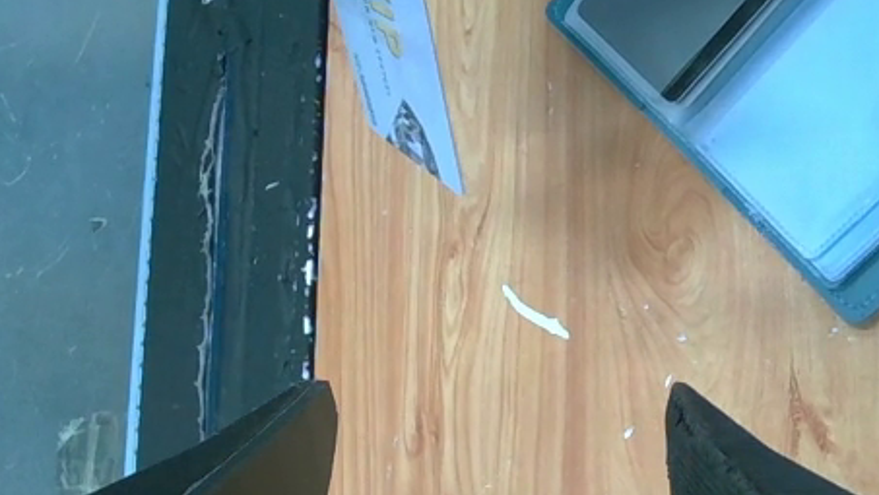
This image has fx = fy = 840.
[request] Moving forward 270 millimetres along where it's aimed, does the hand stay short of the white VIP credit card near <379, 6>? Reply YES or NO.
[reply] NO
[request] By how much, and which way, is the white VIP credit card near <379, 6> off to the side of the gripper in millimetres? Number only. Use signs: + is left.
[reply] 31
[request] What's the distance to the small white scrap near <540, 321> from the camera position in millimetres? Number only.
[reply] 291
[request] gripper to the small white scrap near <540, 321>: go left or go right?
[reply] right
